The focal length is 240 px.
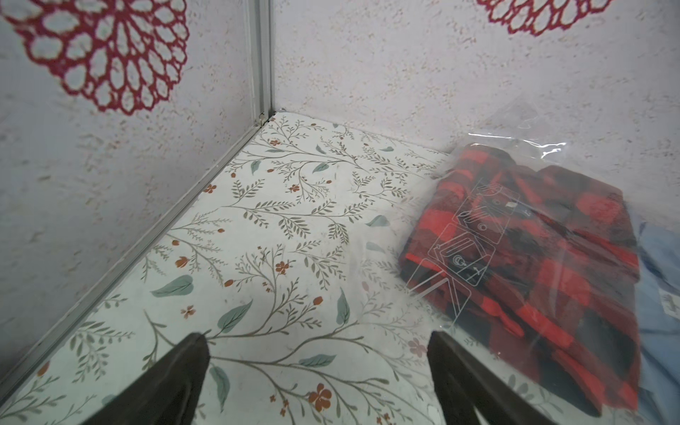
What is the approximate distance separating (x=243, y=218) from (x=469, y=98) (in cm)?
38.7

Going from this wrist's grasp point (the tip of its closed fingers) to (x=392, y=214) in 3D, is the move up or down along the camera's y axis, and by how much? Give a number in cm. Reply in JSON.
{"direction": "up", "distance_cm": 4.6}

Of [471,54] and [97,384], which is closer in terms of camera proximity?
[97,384]

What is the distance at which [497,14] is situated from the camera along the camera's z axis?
313 mm

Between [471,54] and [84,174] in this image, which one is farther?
[471,54]

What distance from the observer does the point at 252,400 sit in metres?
0.166

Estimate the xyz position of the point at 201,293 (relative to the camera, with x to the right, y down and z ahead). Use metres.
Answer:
(-0.108, 0.069, 0.211)

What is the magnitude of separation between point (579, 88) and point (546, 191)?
161 millimetres

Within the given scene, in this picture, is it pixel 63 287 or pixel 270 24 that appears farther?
pixel 270 24

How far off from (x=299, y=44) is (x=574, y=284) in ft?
1.512

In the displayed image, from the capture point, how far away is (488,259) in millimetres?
231

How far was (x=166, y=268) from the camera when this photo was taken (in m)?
0.224

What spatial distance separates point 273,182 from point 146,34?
0.632 feet

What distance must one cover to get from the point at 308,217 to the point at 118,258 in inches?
8.67

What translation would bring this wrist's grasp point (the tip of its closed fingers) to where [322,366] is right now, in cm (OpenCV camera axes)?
(-0.1, 6.2, 8.8)

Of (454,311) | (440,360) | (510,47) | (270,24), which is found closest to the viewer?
(440,360)

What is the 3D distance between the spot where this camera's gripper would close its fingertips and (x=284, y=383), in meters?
0.108

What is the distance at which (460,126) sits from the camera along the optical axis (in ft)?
1.346

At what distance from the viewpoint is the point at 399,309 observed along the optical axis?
0.709 ft

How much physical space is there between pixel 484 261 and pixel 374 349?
0.134m

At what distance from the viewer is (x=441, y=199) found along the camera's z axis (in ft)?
0.924

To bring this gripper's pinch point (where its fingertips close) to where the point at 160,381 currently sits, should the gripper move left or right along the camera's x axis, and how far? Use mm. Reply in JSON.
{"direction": "left", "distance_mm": 45}

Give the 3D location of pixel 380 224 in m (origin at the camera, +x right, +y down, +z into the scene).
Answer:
(0.068, 0.016, 0.282)

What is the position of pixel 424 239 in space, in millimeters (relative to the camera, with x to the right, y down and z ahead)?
(104, 28, 246)

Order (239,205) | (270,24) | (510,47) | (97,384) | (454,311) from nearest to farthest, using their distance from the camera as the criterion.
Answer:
(97,384) → (454,311) → (239,205) → (510,47) → (270,24)

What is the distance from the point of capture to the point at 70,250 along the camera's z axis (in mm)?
226

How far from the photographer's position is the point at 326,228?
27.2 centimetres
